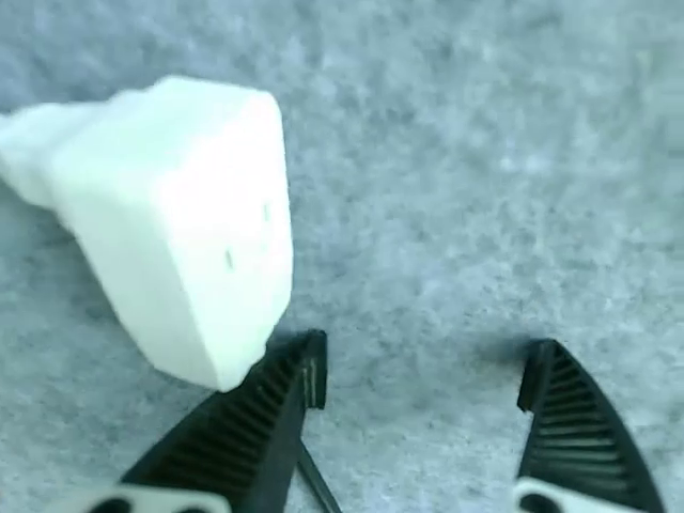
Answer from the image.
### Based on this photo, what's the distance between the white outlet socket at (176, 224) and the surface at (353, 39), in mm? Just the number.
46

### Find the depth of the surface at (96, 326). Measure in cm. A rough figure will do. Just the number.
12

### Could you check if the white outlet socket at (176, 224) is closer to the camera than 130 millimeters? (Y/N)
Y.

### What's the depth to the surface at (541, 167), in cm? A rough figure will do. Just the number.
10

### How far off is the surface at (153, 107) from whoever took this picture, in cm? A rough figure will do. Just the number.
8

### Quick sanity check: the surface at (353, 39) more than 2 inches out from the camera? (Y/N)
Y.

